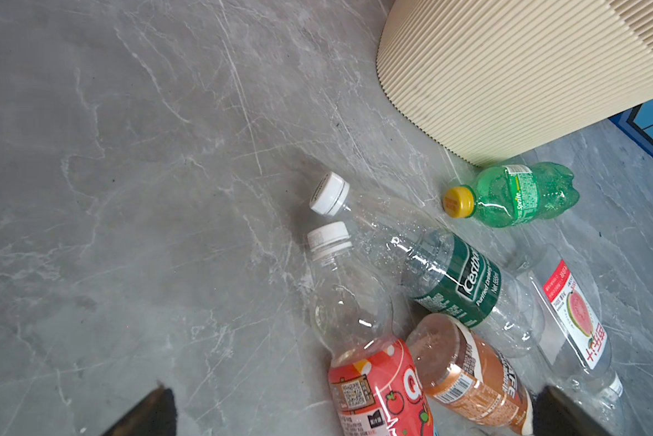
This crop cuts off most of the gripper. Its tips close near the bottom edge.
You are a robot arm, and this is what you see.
Q: How far sideways must you move the gripper to be aligned with the green bottle?
Options: 0.167m left | 0.167m right
A: 0.167m right
Q: What's the distance to the green bottle from the camera position?
Options: 0.837m | 0.382m
A: 0.382m
